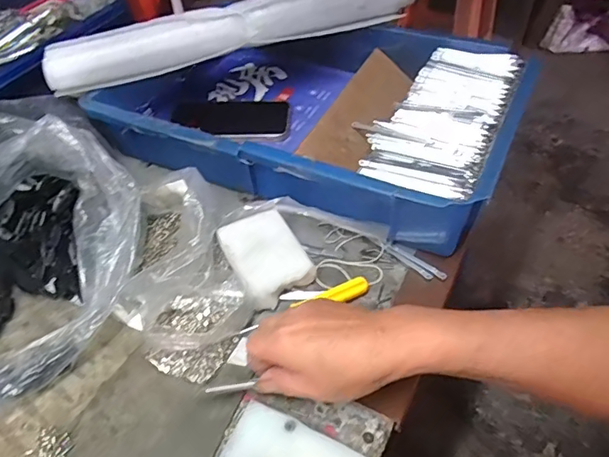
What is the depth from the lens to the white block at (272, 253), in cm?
43.2
